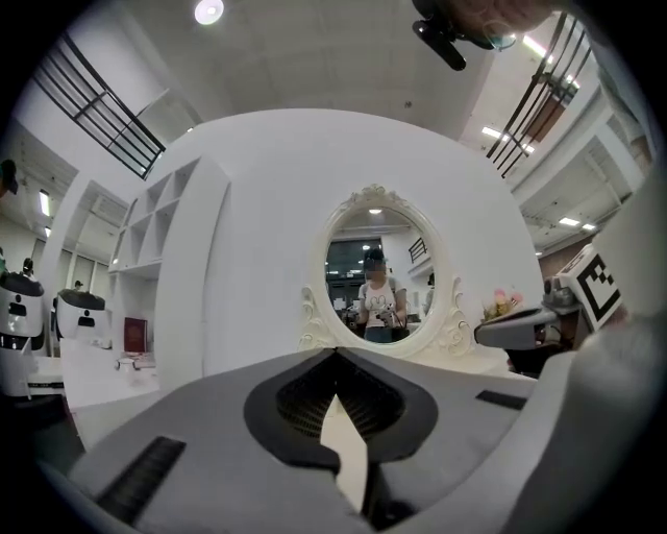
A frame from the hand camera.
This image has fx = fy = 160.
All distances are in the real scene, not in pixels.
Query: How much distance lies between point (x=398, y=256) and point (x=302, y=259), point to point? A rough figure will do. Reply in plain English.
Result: The Euclidean distance from point (x=398, y=256) to point (x=302, y=259) measures 42 cm.
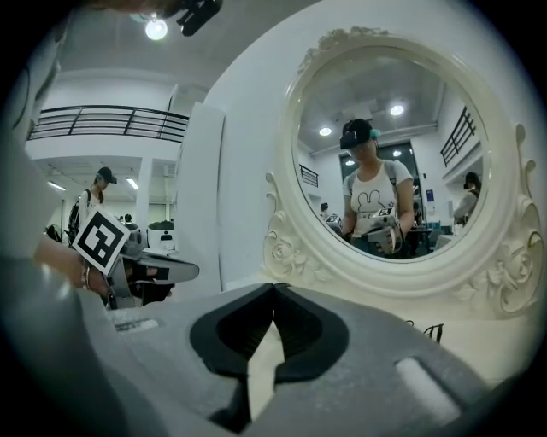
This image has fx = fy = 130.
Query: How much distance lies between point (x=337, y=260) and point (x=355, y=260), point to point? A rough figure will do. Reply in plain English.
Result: The Euclidean distance from point (x=337, y=260) to point (x=355, y=260) measures 4 cm.
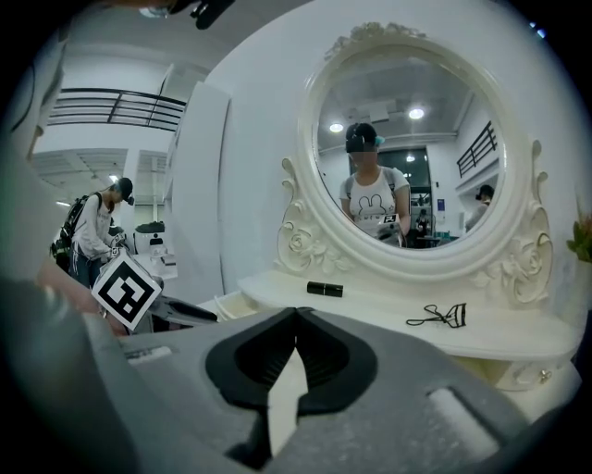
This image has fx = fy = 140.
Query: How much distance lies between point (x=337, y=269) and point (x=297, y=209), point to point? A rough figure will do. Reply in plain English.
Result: The Euclidean distance from point (x=337, y=269) to point (x=297, y=209) measures 18 cm.
